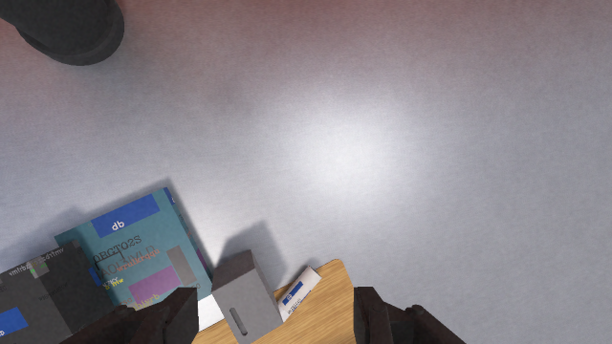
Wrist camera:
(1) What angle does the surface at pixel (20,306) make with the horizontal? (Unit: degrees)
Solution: 22
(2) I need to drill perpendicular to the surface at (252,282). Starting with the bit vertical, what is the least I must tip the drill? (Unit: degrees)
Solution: 0
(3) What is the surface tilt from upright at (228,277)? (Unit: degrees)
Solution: 1
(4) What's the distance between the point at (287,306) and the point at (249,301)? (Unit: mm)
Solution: 73
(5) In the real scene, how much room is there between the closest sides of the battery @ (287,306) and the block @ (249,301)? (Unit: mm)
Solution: 5
